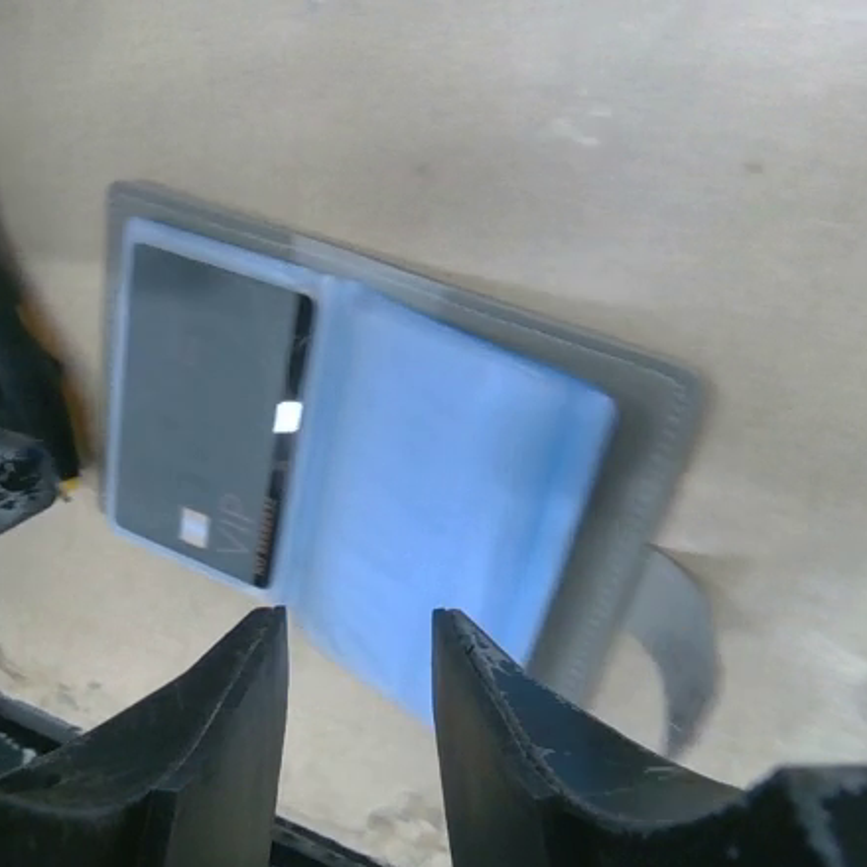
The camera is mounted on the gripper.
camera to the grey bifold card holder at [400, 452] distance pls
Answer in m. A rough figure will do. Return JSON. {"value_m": 0.20}
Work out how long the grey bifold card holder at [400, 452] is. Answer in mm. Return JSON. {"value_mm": 149}
